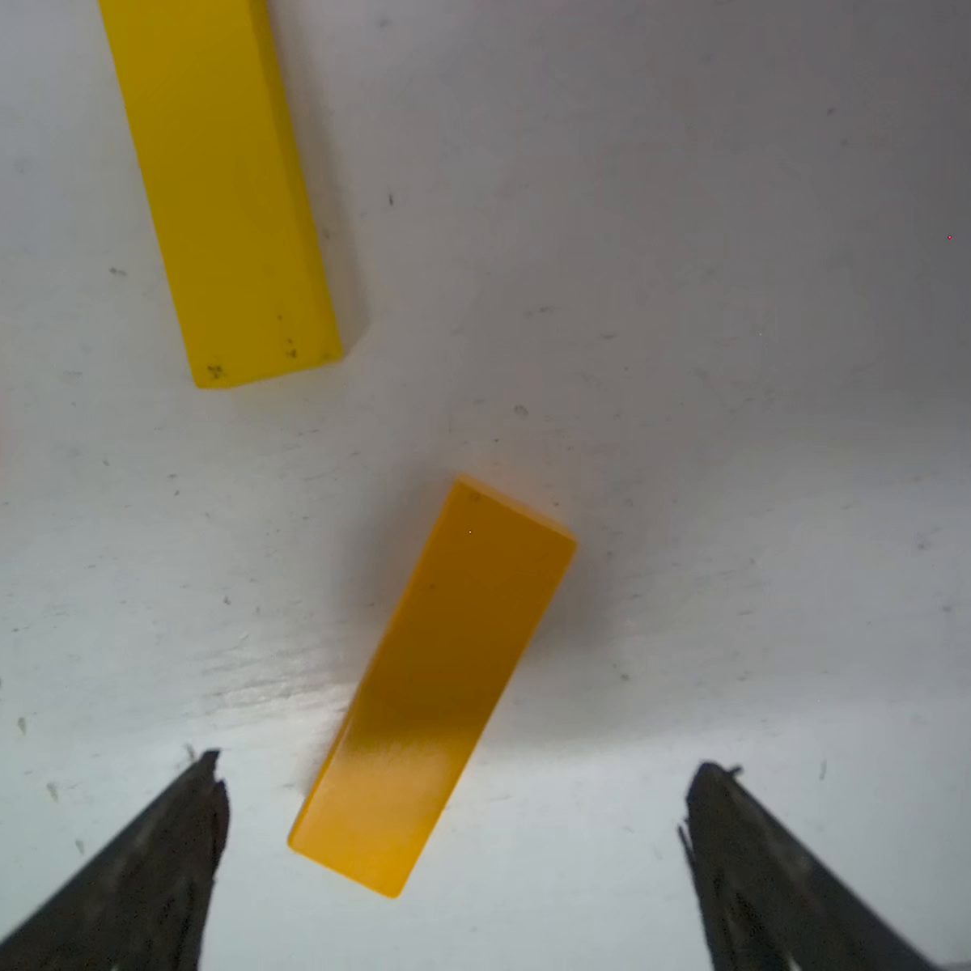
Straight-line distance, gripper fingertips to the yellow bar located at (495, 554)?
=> 4.3 cm.
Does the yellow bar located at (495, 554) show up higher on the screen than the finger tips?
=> Yes.
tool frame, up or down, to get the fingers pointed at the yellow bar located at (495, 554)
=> Up.
